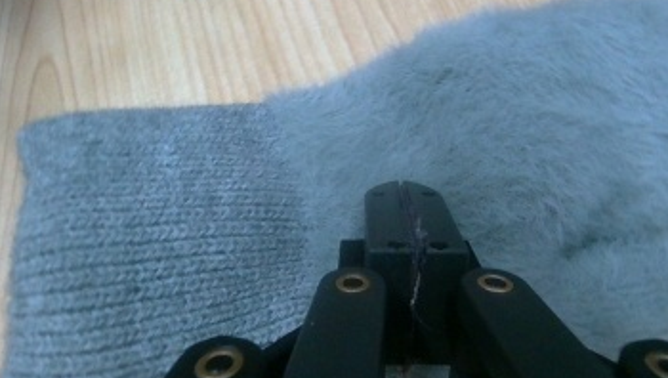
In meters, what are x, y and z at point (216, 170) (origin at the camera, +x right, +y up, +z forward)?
(-0.031, 0.005, 0.112)

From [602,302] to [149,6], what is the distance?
18.3cm

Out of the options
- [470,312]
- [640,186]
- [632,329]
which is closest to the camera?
[470,312]

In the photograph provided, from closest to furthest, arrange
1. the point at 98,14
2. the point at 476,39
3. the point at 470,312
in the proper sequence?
1. the point at 470,312
2. the point at 476,39
3. the point at 98,14

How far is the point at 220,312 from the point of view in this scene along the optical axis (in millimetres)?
95

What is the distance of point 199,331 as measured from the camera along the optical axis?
9.4 cm

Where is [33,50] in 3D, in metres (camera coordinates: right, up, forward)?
(-0.110, 0.051, 0.159)

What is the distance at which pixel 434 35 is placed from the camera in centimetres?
15.3

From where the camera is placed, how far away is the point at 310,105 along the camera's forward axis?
13.7 cm

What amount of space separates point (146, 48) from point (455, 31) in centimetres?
11.5

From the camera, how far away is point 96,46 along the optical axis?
16.0 cm

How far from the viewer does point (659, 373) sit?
53mm

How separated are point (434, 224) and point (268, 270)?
0.041 meters

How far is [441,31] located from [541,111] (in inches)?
2.21

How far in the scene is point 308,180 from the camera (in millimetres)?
115

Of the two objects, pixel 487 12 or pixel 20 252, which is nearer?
pixel 20 252

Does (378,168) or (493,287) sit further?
(378,168)

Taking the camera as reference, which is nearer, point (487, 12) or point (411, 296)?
point (411, 296)

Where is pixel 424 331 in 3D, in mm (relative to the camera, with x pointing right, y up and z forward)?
(18, -28, 79)

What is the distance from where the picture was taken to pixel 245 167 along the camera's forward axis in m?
0.115

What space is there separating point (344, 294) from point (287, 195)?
0.046 metres

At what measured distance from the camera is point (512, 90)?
123mm

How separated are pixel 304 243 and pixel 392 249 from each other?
31mm
